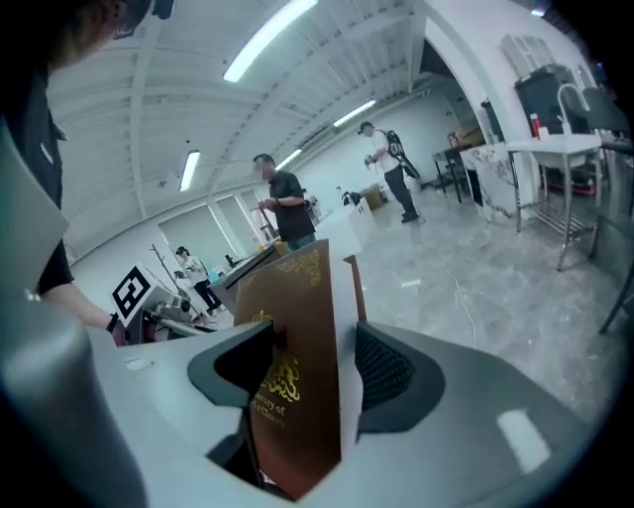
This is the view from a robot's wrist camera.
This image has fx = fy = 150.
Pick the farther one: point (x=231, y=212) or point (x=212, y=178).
Point (x=231, y=212).
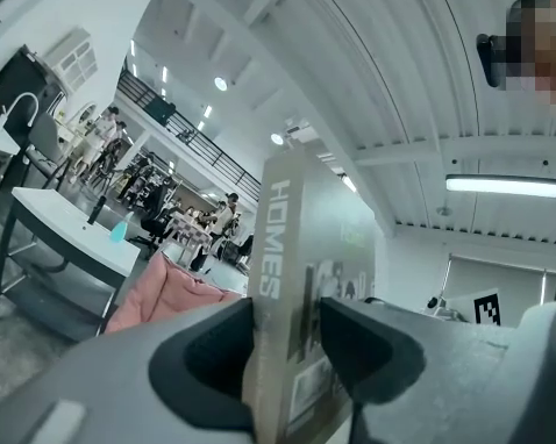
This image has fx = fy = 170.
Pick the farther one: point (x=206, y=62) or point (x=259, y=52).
Point (x=206, y=62).
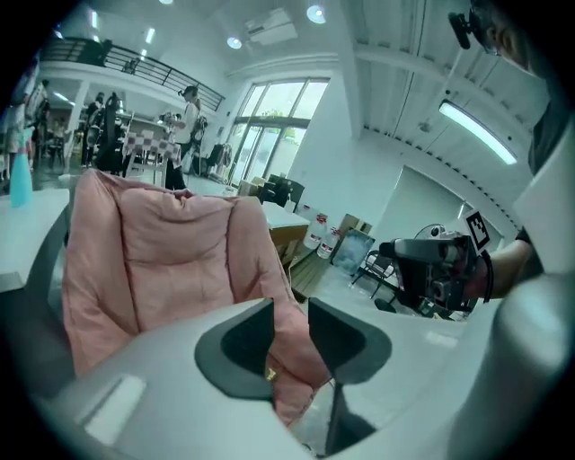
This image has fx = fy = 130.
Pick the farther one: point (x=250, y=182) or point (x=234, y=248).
Point (x=250, y=182).
